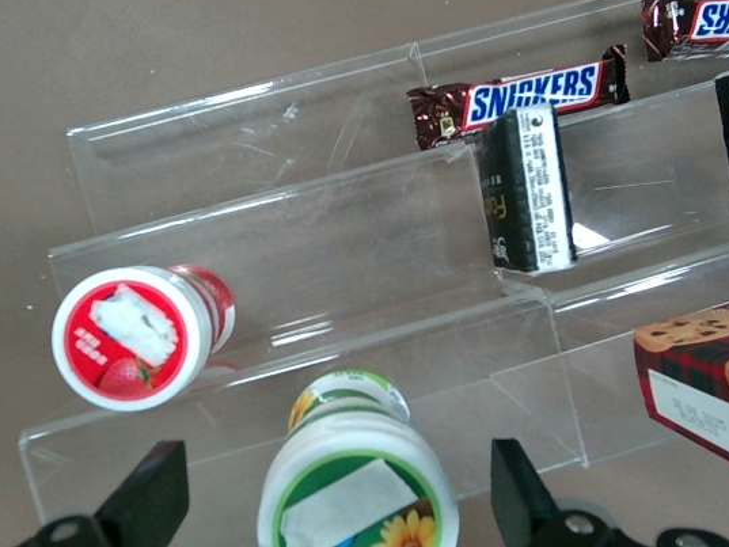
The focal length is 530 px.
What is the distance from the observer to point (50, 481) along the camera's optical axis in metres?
0.217

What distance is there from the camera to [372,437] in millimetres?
140

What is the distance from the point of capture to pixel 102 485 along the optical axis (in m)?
0.224

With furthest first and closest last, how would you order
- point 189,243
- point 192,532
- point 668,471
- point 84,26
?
point 668,471, point 84,26, point 189,243, point 192,532

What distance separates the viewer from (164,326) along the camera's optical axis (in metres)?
0.195

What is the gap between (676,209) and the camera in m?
0.345

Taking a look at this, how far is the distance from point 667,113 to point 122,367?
33.8cm

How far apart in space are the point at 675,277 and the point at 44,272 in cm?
38.0

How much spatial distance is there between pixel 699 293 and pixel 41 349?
1.299 feet

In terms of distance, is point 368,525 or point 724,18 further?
point 724,18

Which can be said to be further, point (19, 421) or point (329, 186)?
point (19, 421)

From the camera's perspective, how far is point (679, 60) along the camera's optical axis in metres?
0.359

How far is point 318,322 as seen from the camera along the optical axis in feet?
0.973

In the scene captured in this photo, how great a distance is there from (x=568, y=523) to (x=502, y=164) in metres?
0.172

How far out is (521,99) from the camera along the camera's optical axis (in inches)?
12.63

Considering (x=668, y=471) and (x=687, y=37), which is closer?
(x=687, y=37)

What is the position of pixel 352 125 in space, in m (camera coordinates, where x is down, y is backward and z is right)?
(-0.104, -0.365, -0.008)

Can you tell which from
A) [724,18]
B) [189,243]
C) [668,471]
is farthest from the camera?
[668,471]

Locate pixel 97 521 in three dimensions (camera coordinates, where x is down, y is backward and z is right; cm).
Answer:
(4.9, -10.4, -5.3)

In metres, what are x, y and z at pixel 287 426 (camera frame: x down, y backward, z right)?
(0.066, -0.227, -0.033)

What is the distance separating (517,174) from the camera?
0.752 feet

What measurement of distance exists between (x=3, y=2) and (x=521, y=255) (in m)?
0.377

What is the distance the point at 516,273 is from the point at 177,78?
10.35 inches
